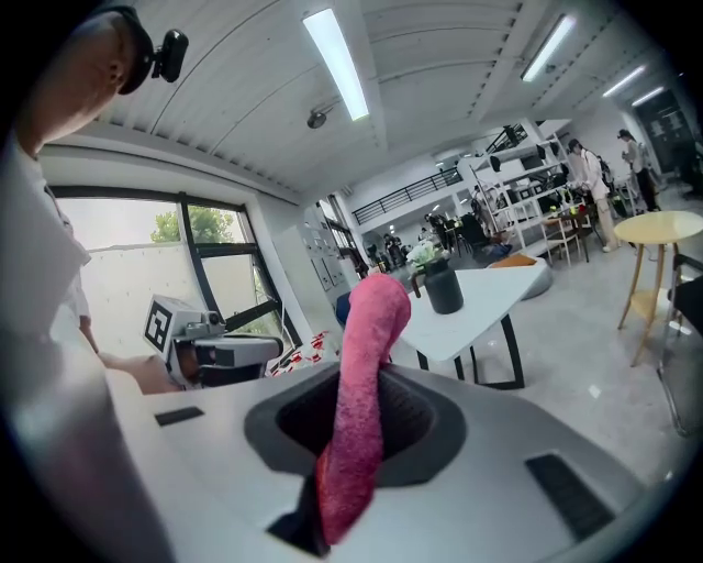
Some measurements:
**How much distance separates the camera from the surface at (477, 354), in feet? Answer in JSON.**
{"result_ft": 3.8}

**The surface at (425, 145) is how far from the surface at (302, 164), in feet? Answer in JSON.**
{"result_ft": 7.1}

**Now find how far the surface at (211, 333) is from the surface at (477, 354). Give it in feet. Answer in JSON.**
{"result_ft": 5.4}

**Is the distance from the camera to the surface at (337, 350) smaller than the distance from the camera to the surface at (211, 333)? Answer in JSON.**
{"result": false}

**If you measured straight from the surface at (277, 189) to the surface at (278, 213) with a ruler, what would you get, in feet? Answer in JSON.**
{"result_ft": 1.5}

